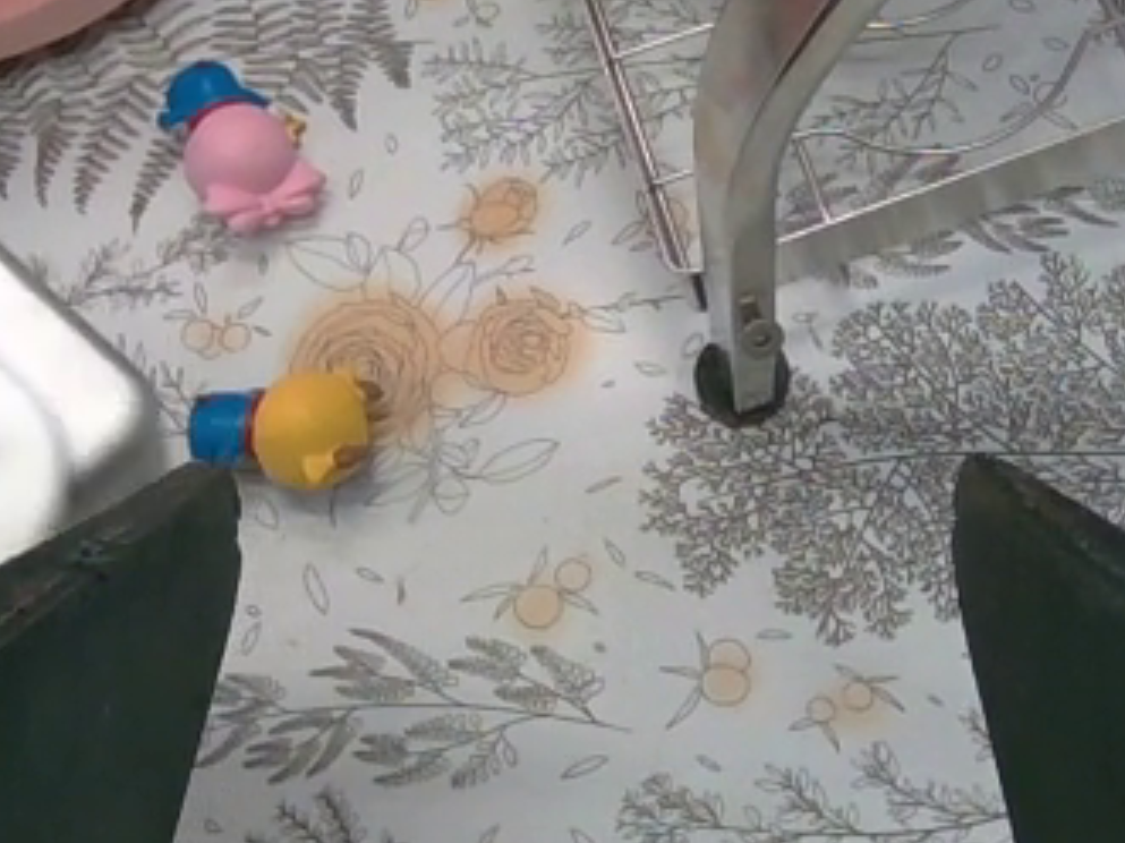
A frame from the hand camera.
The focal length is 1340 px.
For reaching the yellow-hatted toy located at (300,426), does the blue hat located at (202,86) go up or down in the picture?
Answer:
Down
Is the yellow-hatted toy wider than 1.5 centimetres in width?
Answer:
Yes
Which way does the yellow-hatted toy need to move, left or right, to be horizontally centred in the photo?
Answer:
Right
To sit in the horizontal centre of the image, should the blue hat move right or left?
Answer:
Right
